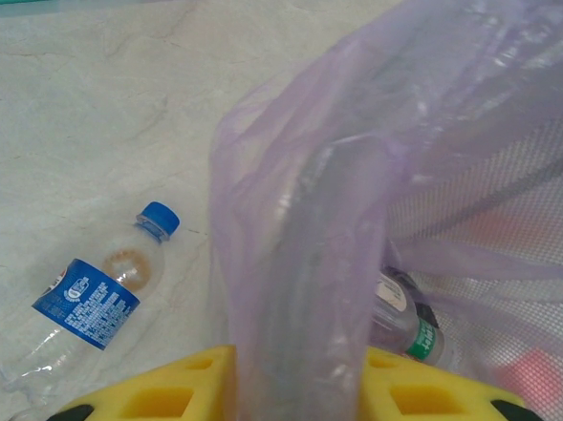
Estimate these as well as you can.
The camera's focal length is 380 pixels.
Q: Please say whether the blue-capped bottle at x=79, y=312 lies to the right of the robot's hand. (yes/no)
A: no
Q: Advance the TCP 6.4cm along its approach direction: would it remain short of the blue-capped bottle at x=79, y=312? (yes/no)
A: yes
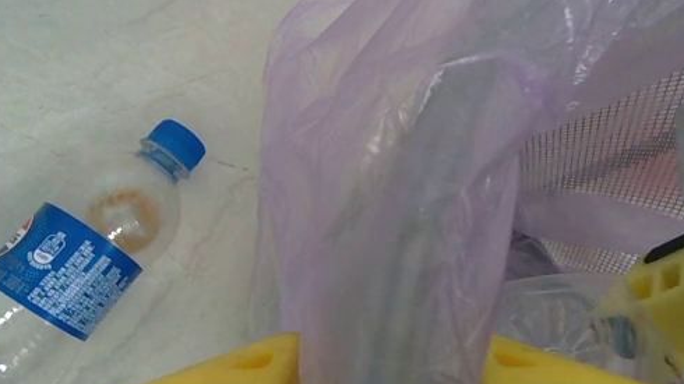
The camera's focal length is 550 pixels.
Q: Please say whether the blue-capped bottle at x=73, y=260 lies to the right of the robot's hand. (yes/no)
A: no
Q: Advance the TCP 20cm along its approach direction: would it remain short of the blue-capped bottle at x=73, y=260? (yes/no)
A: no
